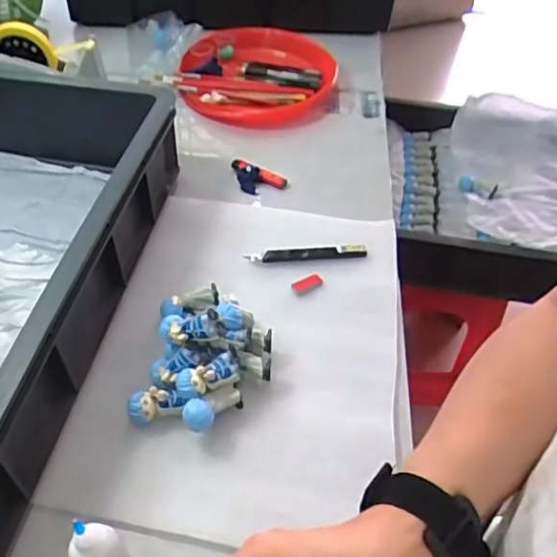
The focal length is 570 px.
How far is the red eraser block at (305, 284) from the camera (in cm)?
64.0
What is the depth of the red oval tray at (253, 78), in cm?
92.0
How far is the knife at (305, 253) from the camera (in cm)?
66.7
